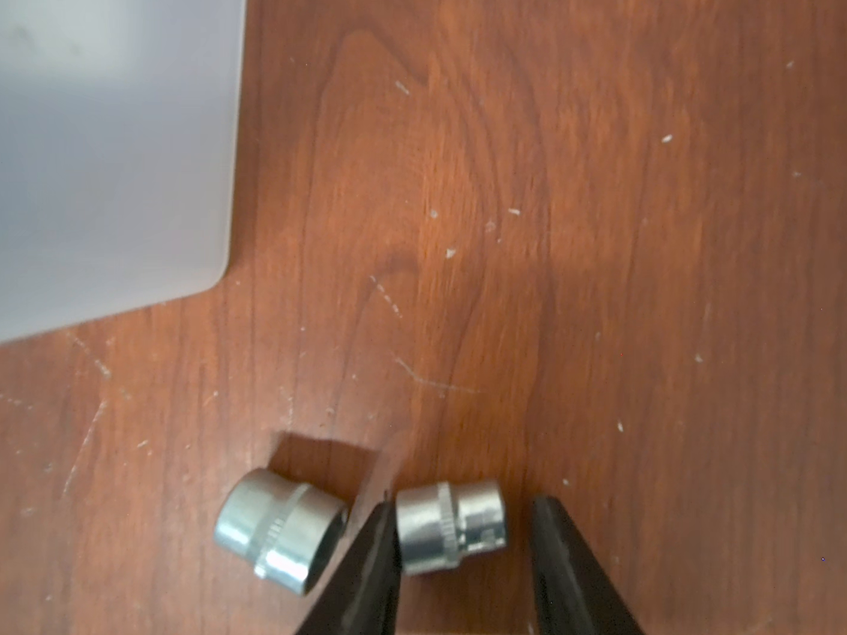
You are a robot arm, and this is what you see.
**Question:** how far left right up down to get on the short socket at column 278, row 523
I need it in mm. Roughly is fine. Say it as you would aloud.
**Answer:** Left: forty millimetres and up: twelve millimetres

